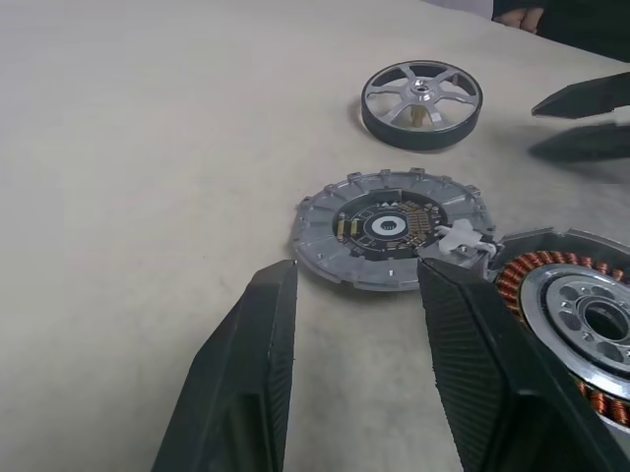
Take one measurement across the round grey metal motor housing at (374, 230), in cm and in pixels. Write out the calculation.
Physical size ≈ 7.9 cm
Opposite edges: (293, 233), (493, 226)
Size in the image = √((493 - 293)² + (233 - 226)²) = 200 px
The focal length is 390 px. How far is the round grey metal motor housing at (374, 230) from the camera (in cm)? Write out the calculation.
Distance from the camera = focal length × physical size / size in the image = 390 × 7.9 / 200 = 15.4 cm
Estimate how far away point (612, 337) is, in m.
0.122
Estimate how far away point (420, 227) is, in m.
0.159
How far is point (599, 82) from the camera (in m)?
0.209
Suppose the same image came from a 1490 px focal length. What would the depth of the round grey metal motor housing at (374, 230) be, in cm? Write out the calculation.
Distance from the camera = focal length × physical size / size in the image = 1490 × 7.9 / 200 = 58.9 cm
